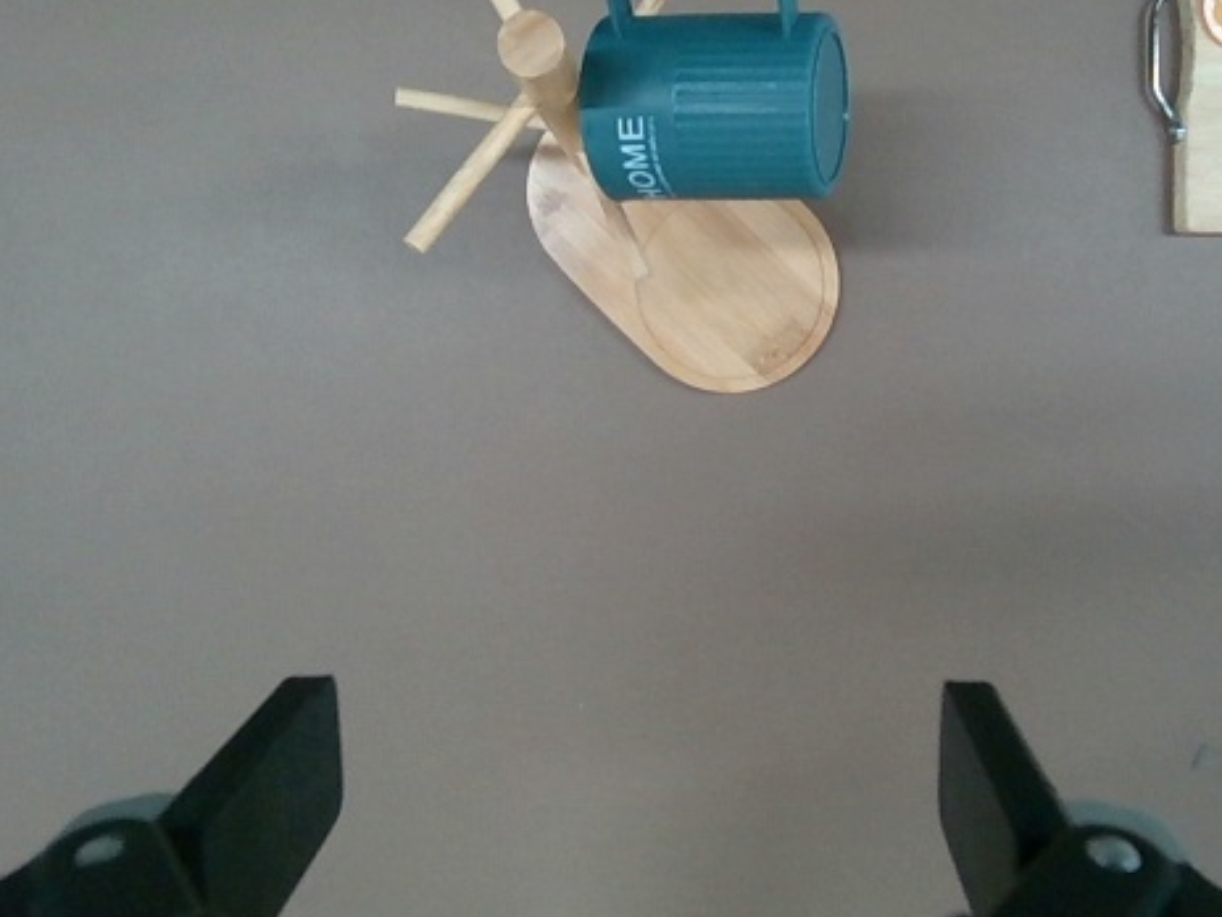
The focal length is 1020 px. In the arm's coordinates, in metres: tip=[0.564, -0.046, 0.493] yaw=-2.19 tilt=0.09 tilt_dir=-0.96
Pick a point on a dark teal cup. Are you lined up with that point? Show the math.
Dark teal cup: pixel (715, 106)
Going straight down, the gripper lands at: (667, 450)
Offset right in the image ≈ 0.024 m
Offset up in the image ≈ 0.159 m
Image right, in the arm's axes = (cos(yaw), sin(yaw)) = (cos(-2.19), sin(-2.19)) = (-0.580, -0.814)
Image up, in the arm's axes = (-sin(yaw), cos(yaw)) = (0.814, -0.580)
Move = offset right · image right + offset up · image up = 0.024 · (-0.580, -0.814) + 0.159 · (0.814, -0.580) = (0.116, -0.112) m
Target = tip + move = (0.564, -0.046) + (0.116, -0.112) = (0.680, -0.158) m
Length of the move = √(0.116² + (-0.112)²) = 0.161 m
Lined up (within 0.02 m)? 0.161 ≥ 0.02, so no
